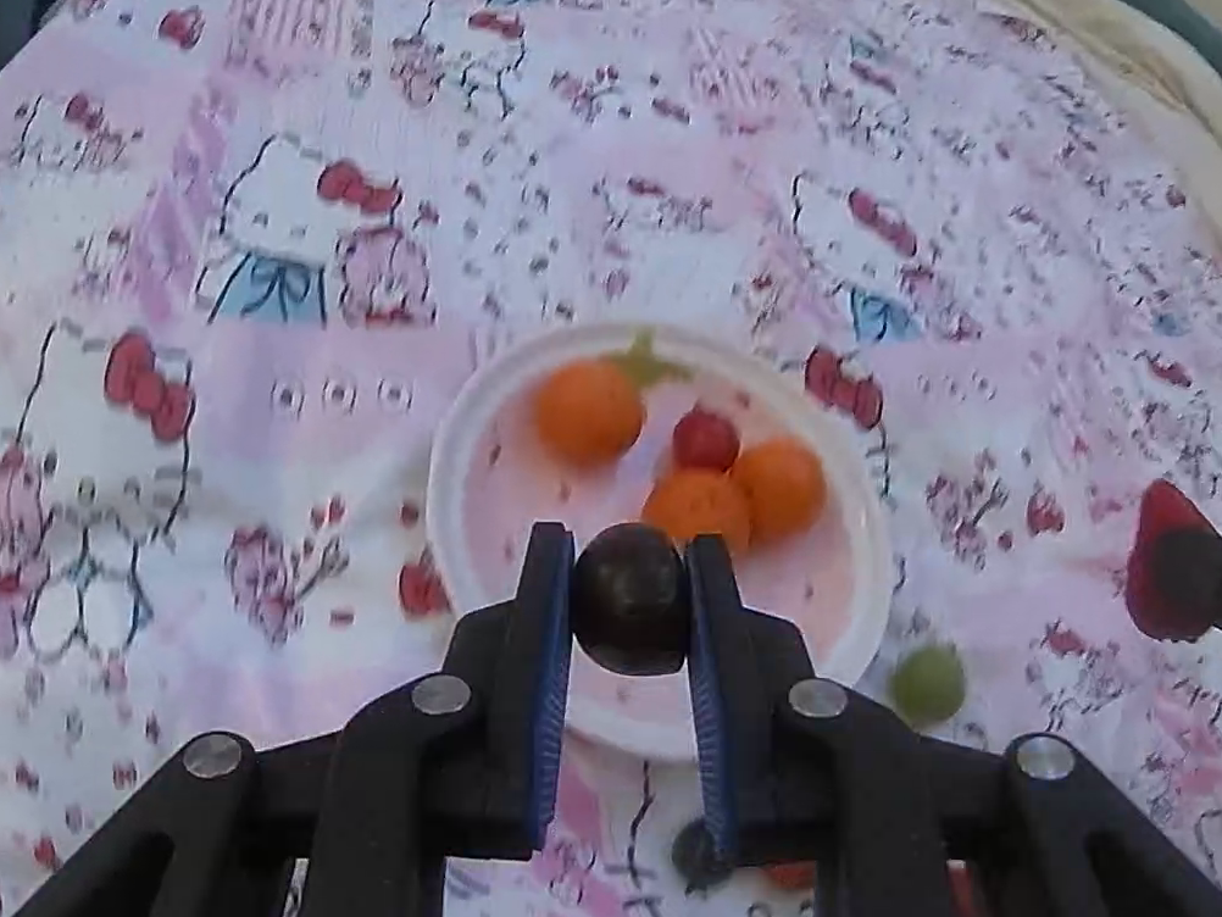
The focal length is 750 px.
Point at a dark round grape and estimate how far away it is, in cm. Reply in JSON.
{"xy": [633, 603], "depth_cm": 10.9}
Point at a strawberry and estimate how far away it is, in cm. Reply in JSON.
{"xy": [1150, 595], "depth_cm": 14.1}
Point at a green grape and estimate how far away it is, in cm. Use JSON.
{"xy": [928, 679], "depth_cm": 27.4}
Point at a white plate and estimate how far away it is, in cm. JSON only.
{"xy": [475, 460], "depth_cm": 28.9}
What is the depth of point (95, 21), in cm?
30.4
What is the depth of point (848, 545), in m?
0.319
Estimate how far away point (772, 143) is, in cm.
49.2
